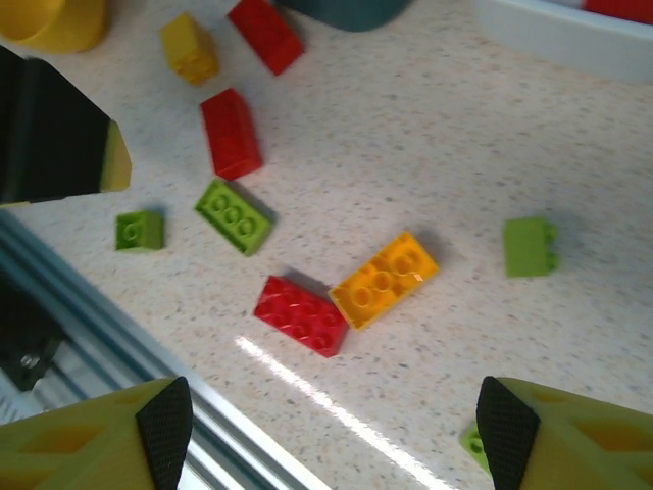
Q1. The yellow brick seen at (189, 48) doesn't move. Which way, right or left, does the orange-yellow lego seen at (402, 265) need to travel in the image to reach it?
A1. left

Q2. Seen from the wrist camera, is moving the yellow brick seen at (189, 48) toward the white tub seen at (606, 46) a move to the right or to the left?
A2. right

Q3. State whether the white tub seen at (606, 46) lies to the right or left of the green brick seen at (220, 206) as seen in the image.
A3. right

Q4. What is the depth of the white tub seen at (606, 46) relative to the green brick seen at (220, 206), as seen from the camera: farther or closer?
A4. closer

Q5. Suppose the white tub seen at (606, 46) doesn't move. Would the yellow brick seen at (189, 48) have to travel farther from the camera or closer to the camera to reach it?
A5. closer

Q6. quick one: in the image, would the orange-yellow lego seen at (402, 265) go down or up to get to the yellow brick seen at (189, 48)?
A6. up

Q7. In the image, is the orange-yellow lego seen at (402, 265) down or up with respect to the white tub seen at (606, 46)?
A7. down

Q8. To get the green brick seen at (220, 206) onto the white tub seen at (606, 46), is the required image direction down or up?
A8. up

